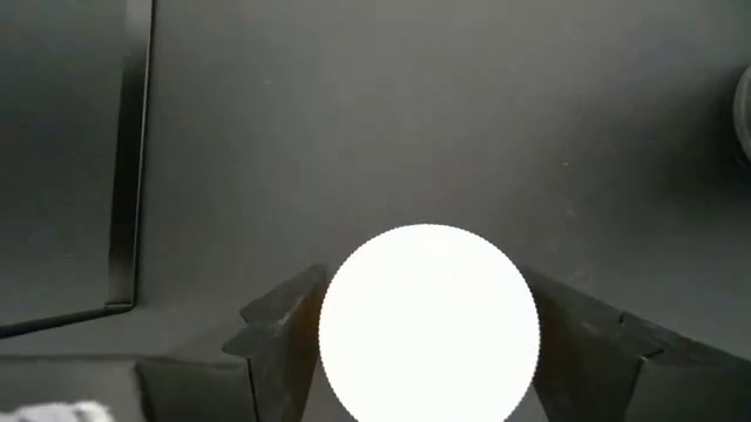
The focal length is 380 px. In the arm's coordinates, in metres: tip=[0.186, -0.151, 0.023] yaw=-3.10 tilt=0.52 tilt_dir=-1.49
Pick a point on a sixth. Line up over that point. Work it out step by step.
Sixth: at (428, 322)
Spot straight below the gripper: (413, 277)
Error right in the image ≈ 0.000 m
Error up in the image ≈ -0.008 m
Image right, in the arm's axes = (cos(yaw), sin(yaw)) = (cos(-3.10), sin(-3.10)) = (-0.999, -0.042)
Image up, in the arm's axes = (-sin(yaw), cos(yaw)) = (0.042, -0.999)
Move = error right × image right + error up × image up = 0.000 × (-0.999, -0.042) + (-0.008) × (0.042, -0.999) = (0.000, 0.008) m
Target = tip + move = (0.186, -0.151) + (0.000, 0.008) = (0.186, -0.143) m
Length of the move = √(0.000² + 0.008²) = 0.008 m
Lined up to begin with (within 0.02 m)? 0.008 < 0.02, so yes
